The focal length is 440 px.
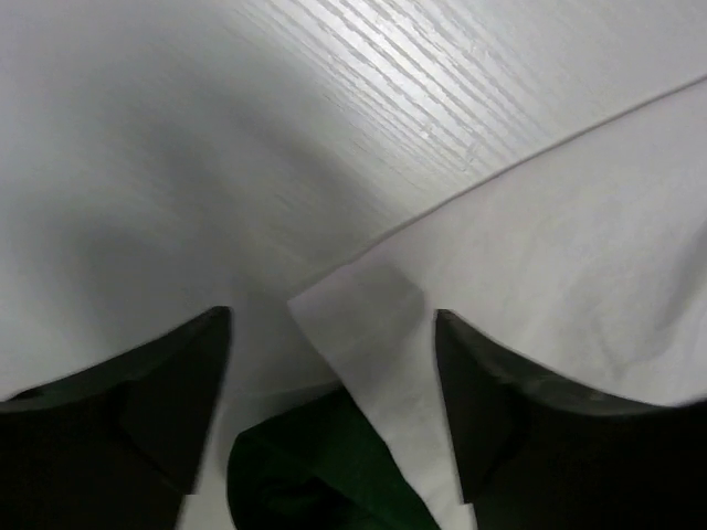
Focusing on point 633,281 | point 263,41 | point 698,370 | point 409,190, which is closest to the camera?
point 263,41

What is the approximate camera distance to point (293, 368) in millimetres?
169

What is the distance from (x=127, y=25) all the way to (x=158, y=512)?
124 mm

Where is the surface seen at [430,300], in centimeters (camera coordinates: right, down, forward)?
(3.2, 1.2, 16.3)

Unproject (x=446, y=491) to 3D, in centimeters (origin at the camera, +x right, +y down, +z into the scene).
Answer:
(4.9, 10.8, 20.8)

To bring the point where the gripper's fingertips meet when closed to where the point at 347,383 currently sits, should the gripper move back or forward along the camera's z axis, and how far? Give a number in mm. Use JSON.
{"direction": "forward", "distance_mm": 25}

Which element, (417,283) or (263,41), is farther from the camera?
(417,283)

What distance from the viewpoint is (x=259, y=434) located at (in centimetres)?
16.4

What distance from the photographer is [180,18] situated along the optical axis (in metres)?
0.117

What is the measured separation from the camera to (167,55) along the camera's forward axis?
0.120 meters

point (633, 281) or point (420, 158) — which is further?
point (633, 281)

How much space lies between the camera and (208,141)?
0.430 feet

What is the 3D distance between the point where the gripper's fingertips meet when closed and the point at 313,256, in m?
0.022

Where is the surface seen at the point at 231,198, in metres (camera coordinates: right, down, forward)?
(-0.036, -0.023, 0.139)

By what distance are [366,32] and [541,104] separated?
0.061 m

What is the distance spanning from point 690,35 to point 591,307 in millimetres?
97

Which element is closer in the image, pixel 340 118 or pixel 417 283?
pixel 340 118

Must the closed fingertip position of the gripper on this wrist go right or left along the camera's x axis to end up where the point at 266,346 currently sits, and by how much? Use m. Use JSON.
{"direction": "left", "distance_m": 0.024}

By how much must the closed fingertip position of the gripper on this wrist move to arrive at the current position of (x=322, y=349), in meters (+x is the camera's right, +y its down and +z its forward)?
(-0.004, 0.014, 0.017)

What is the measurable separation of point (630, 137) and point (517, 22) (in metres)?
0.057

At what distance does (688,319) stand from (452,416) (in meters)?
0.131

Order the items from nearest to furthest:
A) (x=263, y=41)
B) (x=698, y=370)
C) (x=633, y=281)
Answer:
(x=263, y=41) < (x=633, y=281) < (x=698, y=370)

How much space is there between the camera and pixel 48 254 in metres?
0.140

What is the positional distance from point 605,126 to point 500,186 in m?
0.039

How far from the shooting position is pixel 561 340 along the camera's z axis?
0.178m

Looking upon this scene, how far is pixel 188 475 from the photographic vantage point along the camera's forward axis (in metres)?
0.112

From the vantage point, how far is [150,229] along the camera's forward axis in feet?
0.460
